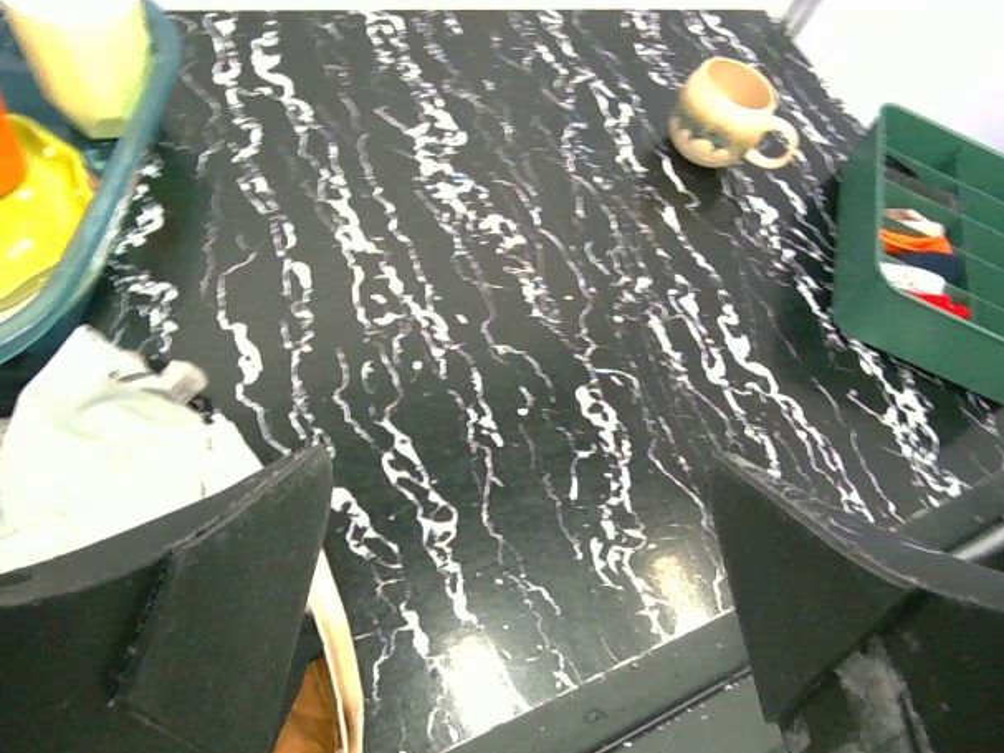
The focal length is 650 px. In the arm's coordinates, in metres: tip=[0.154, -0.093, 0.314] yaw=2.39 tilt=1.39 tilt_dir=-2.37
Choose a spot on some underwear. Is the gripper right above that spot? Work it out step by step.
Underwear: pixel (100, 450)
Where the gripper would land: (402, 637)
Gap right in the image ≈ -0.189 m
Gap up in the image ≈ 0.087 m
Image right, in the arm's axes = (cos(yaw), sin(yaw)) = (cos(2.39), sin(2.39)) = (-0.731, 0.683)
Image up, in the arm's axes = (-sin(yaw), cos(yaw)) = (-0.683, -0.731)
Move = gap right × image right + gap up × image up = -0.189 × (-0.731, 0.683) + 0.087 × (-0.683, -0.731) = (0.079, -0.193) m
Goal = tip + move = (0.154, -0.093) + (0.079, -0.193) = (0.233, -0.286) m
Length of the move = √(0.079² + (-0.193)²) = 0.209 m
Lined up (within 0.02 m)? 0.209 ≥ 0.02, so no
